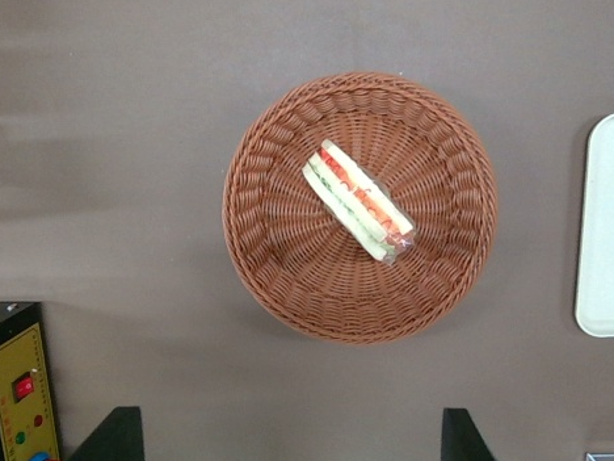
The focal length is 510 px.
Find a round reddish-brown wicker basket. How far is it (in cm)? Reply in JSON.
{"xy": [266, 259], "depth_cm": 58.8}
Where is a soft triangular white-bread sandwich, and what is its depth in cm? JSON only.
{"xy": [357, 201], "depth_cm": 49.8}
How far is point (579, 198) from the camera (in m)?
0.590
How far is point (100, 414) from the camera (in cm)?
66.4
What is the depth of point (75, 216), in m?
0.604
